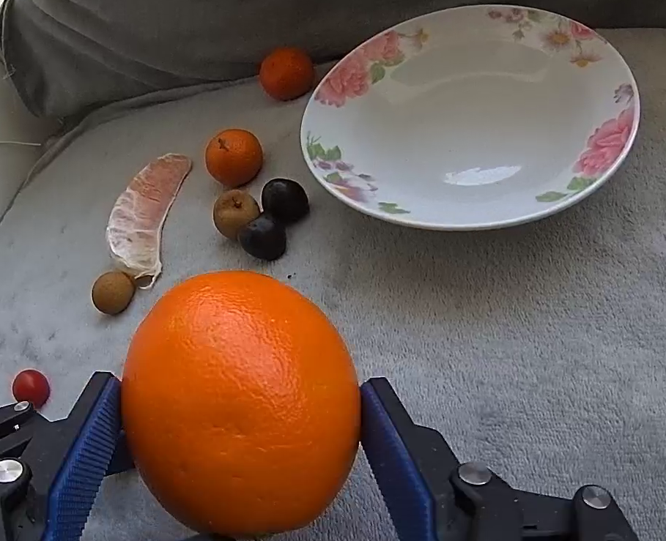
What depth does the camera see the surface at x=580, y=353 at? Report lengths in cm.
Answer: Roughly 14.6 centimetres from the viewpoint.
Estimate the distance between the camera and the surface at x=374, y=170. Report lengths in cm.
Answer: Its depth is about 21.9 centimetres.
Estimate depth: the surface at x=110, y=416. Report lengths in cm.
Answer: 9.5 centimetres.
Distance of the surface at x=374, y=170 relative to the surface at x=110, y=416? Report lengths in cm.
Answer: It's about 16.7 centimetres.
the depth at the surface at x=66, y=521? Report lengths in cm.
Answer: Depth: 6.3 centimetres.
